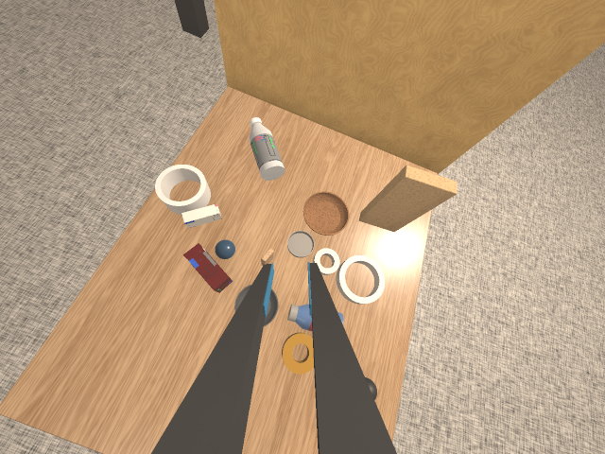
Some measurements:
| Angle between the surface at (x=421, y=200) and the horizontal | 90° |
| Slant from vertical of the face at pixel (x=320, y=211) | 90° |
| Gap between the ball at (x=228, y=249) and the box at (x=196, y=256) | 9 millimeters |
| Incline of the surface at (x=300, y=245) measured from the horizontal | 0° |
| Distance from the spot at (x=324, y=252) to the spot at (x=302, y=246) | 52 millimeters |
